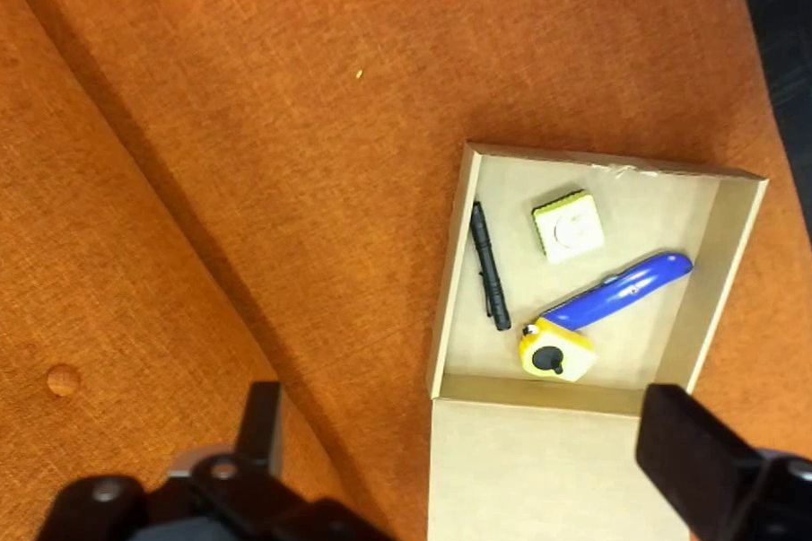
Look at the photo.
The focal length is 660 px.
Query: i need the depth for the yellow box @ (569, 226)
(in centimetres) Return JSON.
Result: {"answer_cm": 59.7}
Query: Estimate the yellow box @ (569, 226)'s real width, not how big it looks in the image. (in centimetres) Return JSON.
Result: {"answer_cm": 5.3}
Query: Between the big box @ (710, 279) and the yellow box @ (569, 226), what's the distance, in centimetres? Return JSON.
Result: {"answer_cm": 14.2}
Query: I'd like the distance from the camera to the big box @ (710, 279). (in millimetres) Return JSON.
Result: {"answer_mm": 608}
